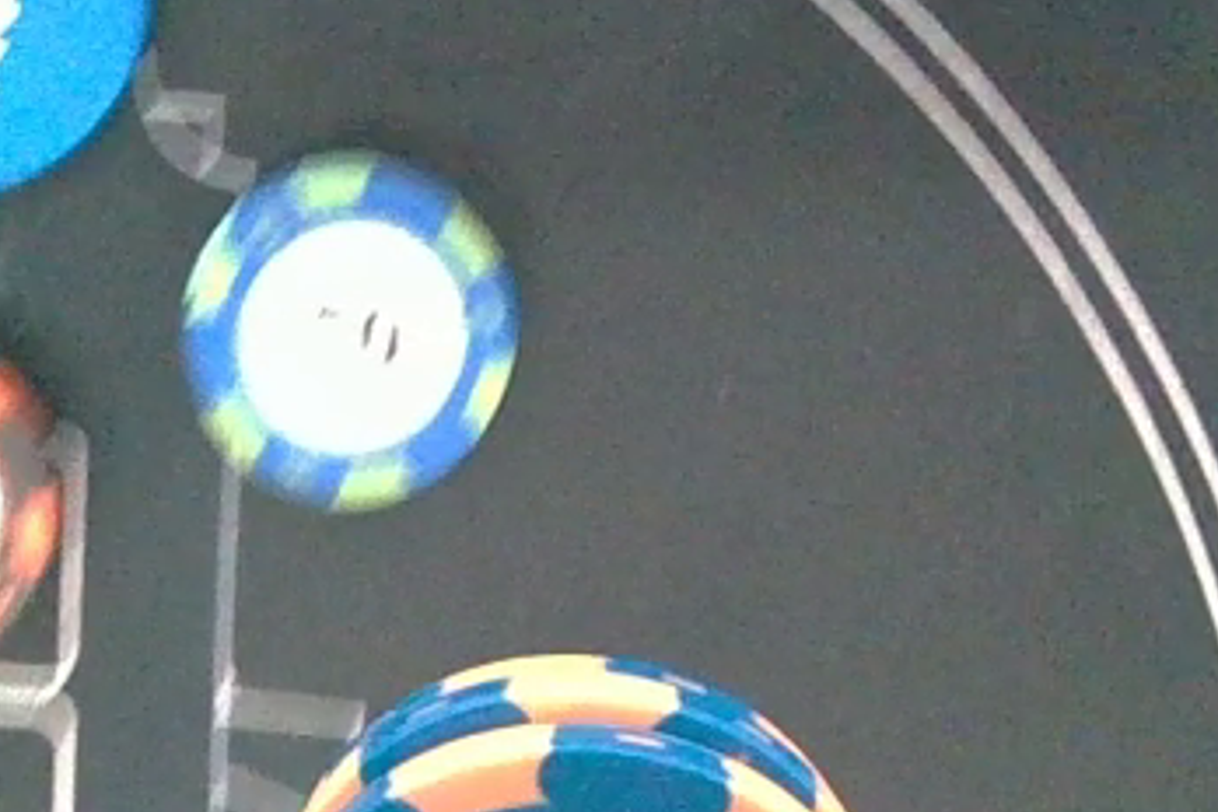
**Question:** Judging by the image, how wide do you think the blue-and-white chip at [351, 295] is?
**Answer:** 41 millimeters.

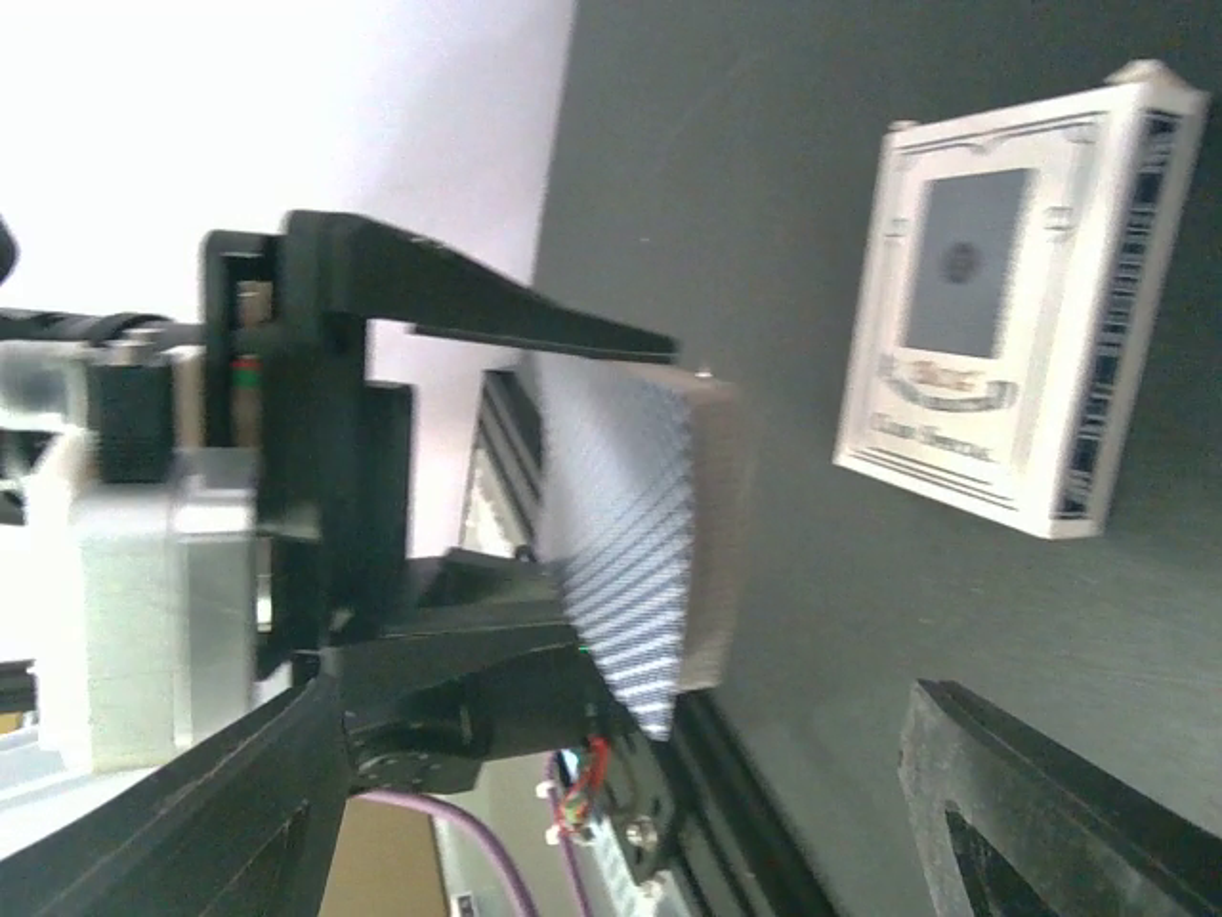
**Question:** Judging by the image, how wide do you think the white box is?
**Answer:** 68 millimeters.

